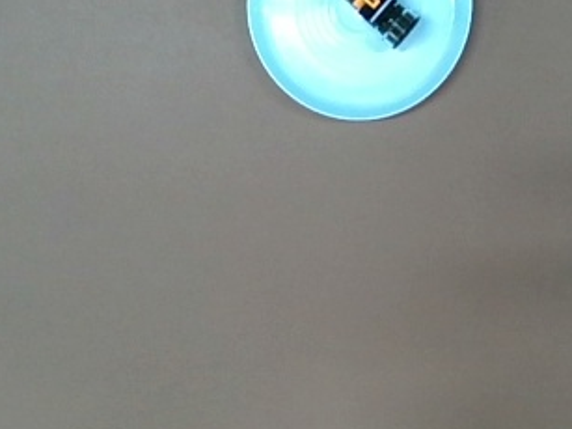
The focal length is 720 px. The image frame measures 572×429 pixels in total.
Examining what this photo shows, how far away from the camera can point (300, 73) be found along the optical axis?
0.61 metres

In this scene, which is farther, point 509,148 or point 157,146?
point 157,146

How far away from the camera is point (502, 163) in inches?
23.99

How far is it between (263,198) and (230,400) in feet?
0.64

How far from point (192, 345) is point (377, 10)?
1.134ft

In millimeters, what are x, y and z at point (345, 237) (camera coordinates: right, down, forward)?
(54, 21, 644)

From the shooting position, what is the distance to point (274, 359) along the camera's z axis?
26.59 inches

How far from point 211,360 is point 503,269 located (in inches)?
11.11

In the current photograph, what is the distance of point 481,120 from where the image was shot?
1.988ft

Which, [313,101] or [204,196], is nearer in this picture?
[313,101]

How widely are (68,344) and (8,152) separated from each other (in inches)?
7.29

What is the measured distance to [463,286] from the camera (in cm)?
63.4

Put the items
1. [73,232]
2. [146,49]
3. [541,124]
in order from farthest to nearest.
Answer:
[73,232] → [146,49] → [541,124]

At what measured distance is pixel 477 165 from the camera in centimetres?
61.3

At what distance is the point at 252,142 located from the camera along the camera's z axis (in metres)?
0.64

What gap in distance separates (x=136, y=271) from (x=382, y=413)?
262 mm

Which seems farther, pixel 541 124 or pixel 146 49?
pixel 146 49

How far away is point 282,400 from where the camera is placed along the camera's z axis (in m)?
0.68

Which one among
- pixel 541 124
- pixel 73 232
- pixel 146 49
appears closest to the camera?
pixel 541 124

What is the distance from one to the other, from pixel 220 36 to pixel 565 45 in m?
0.29

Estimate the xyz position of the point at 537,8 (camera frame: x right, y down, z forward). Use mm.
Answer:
(210, -172, 582)

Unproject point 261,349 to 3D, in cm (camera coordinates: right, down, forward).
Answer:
(-2.1, 12.5, 67.6)

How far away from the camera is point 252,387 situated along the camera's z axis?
68.4cm
